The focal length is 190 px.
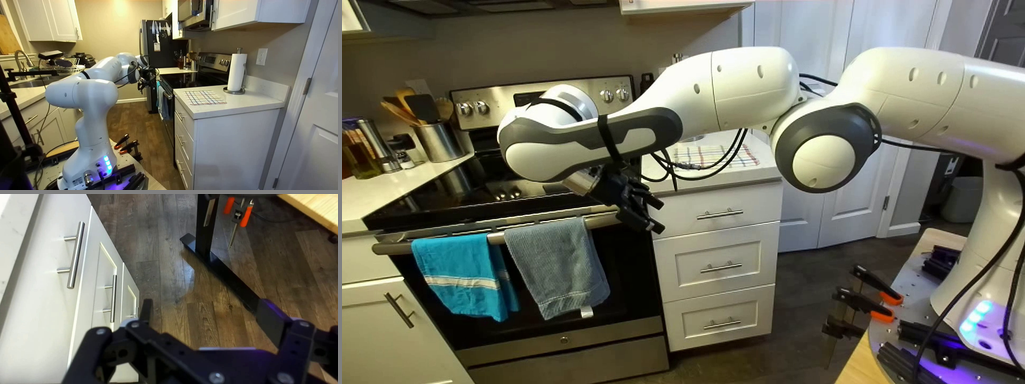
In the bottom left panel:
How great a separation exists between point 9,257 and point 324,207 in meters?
0.584

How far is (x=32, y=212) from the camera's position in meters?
0.304

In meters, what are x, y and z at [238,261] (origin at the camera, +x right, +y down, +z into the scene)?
(0.437, -0.182, 1.237)

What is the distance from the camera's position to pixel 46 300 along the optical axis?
0.320 metres

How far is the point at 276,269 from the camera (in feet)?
3.920

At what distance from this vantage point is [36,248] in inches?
12.16

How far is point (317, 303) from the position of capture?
3.570 feet

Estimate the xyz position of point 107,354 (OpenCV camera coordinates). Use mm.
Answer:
(-32, 34, 100)

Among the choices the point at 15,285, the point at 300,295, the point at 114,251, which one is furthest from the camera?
the point at 300,295

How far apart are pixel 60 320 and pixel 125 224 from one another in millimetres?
1211

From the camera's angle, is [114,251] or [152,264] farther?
[152,264]

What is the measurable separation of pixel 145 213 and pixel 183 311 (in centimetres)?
81.6

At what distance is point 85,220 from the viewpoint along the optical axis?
493 mm

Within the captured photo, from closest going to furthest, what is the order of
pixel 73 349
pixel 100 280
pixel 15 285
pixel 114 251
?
pixel 15 285
pixel 73 349
pixel 100 280
pixel 114 251

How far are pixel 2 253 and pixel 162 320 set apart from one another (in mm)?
920

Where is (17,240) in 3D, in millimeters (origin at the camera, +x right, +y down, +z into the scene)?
(-199, -64, 252)

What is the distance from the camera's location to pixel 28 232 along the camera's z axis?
0.294 meters

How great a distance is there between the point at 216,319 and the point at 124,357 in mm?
1027

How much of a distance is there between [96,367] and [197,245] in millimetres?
1088

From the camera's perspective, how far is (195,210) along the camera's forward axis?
1436 millimetres

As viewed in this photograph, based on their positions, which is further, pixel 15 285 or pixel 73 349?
pixel 73 349

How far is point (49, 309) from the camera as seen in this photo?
0.325m

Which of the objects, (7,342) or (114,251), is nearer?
(7,342)
